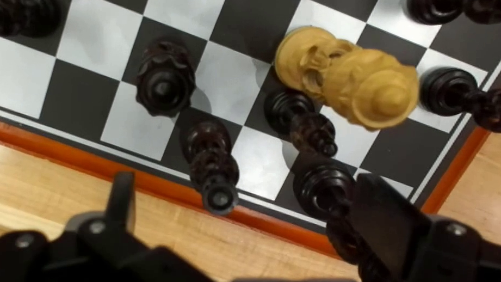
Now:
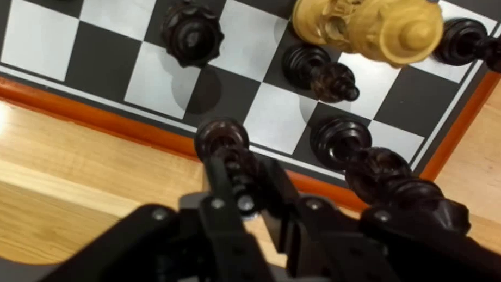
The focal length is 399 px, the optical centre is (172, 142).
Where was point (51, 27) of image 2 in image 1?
[27, 64]
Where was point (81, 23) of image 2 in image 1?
[57, 61]
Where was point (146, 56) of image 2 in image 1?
[124, 96]
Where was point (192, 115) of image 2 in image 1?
[170, 156]
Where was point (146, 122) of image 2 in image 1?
[123, 163]
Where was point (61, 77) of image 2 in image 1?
[36, 115]
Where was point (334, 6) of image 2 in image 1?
[311, 58]
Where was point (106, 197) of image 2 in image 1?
hidden
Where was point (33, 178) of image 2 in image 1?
[8, 214]
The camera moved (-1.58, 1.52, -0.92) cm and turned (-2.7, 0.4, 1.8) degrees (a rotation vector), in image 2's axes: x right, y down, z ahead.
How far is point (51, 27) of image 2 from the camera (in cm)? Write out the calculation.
Same point in image 1: (27, 64)
Lens distortion: small
Without the rotation = (27, 64) rotated by (2.7, -0.4, -1.8) degrees = (20, 49)
Disparity in x = 20 - 51 = -31 px
Pixels from centre = 20 - 172 = -152 px
Depth = (focal length · move right - pixels from centre · move ahead) / disparity = (399 · (-1.58) - (-152) · (-0.92)) / (-31) = (-630.42 - 139.84) / (-31) = -770.26 / (-31) = 24.8 cm
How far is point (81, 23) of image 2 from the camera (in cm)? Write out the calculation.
Same point in image 1: (57, 61)
Lens distortion: small
Without the rotation = (57, 61) rotated by (2.7, -0.4, -1.8) degrees = (50, 45)
Disparity in x = 50 - 81 = -31 px
Pixels from centre = 50 - 172 = -122 px
Depth = (focal length · move right - pixels from centre · move ahead) / disparity = (399 · (-1.58) - (-122) · (-0.92)) / (-31) = (-630.42 - 112.24) / (-31) = -742.66 / (-31) = 24.0 cm
